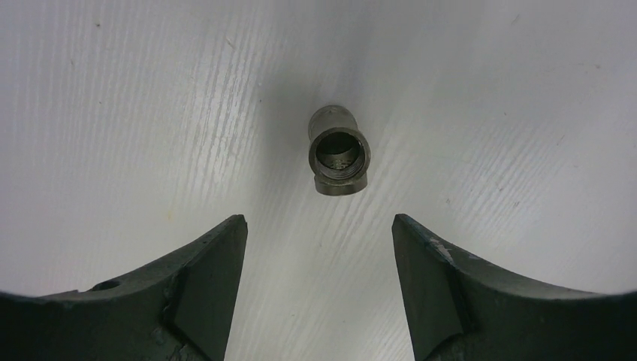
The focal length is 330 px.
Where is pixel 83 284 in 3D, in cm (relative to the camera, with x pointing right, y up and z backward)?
(-15.5, -6.7, -20.8)

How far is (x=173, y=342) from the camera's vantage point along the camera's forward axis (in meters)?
0.08

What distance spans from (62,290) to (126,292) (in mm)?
197

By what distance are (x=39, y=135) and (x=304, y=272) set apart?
166 mm

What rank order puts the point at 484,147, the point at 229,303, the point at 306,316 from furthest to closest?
1. the point at 306,316
2. the point at 484,147
3. the point at 229,303

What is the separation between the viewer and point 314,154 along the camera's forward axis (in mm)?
131

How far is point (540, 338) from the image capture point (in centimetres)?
5.3

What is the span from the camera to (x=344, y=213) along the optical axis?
0.639 feet

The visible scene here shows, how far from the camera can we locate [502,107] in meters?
0.17

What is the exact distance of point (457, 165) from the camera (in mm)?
185

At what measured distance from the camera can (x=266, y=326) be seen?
227mm

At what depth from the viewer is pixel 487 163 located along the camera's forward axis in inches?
7.30

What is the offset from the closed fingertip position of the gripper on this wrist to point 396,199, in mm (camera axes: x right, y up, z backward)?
(45, 8, -43)

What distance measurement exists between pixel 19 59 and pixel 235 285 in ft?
0.50

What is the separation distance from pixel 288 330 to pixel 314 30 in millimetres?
194

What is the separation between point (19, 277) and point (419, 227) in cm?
24.7

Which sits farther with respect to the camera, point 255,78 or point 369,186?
point 369,186

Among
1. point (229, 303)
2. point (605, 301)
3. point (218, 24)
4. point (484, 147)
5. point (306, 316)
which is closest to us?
point (605, 301)

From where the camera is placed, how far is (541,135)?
0.18 metres

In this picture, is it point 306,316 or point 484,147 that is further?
point 306,316

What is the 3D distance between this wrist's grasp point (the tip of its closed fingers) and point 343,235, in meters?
0.06

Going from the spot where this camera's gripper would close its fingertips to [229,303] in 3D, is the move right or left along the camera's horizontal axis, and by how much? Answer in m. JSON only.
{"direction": "left", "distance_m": 0.033}

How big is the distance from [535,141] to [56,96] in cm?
25.6

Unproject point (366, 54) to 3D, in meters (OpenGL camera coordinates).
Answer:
(0.021, 0.063, -0.160)

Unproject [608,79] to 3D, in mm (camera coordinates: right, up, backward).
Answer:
(151, 54, -170)

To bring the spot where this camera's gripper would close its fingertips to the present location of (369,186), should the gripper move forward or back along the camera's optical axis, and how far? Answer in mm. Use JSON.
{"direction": "forward", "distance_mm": 39}
